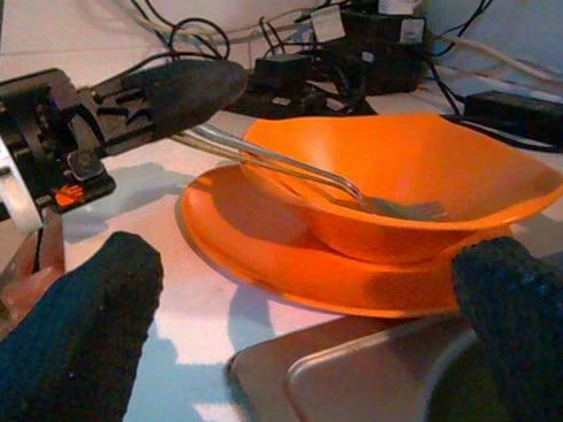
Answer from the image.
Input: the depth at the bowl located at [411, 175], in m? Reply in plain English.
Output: The bowl located at [411, 175] sits 0.341 meters from the camera.
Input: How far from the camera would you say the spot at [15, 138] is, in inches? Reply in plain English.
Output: Relative to the camera, the spot at [15, 138] sits at a depth of 7.6 inches.
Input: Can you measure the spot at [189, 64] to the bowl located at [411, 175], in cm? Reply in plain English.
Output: Going straight from the spot at [189, 64] to the bowl located at [411, 175] covers 18.2 centimeters.
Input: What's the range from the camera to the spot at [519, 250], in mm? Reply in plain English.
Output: The spot at [519, 250] appears at a camera distance of 90 millimeters.
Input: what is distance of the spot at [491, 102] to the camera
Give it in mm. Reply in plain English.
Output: The camera is separated from the spot at [491, 102] by 533 millimeters.
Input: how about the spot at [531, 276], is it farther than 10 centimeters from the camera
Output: Nope.
